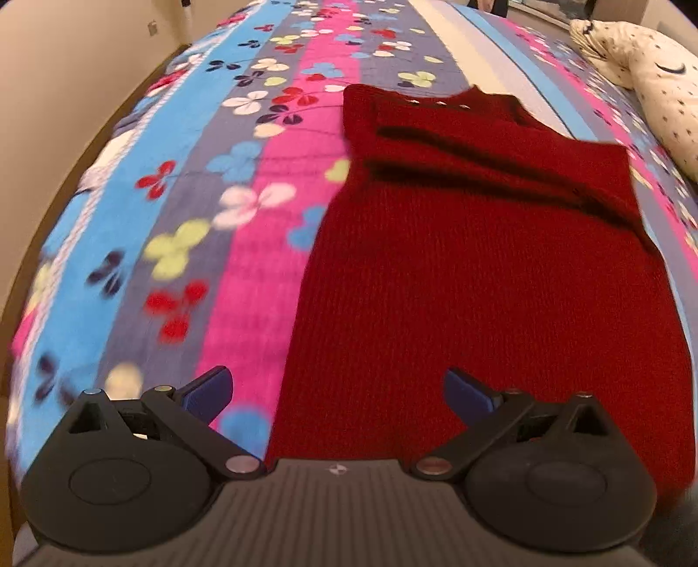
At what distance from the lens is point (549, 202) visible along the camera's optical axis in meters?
0.321

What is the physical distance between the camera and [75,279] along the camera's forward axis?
0.854 ft

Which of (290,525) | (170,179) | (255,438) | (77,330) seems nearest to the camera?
(290,525)

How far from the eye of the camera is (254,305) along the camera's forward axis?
0.260 meters

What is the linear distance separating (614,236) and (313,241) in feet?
1.266

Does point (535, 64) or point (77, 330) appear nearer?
point (77, 330)

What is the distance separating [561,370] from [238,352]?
0.275m

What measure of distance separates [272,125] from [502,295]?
1.125 ft

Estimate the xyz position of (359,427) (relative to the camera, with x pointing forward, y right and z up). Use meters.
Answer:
(0.208, 0.013, -0.092)

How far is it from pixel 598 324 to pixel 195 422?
352 mm

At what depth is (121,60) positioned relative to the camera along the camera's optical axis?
1.015 meters

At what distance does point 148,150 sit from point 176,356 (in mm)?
297

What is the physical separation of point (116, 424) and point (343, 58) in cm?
65.1

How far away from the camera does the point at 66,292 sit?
0.831 feet

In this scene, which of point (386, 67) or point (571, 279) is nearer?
point (571, 279)

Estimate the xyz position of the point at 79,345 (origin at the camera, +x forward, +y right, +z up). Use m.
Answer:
(0.230, -0.245, -0.050)

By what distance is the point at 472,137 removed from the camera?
0.330 metres

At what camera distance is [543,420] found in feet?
0.259

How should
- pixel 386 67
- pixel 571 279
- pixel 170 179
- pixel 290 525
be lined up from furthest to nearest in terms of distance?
pixel 386 67 → pixel 170 179 → pixel 571 279 → pixel 290 525

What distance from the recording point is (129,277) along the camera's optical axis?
0.265 m

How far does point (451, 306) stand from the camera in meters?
0.255

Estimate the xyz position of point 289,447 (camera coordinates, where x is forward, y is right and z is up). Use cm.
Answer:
(19.9, -3.4, -10.5)

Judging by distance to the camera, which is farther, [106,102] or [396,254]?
[106,102]
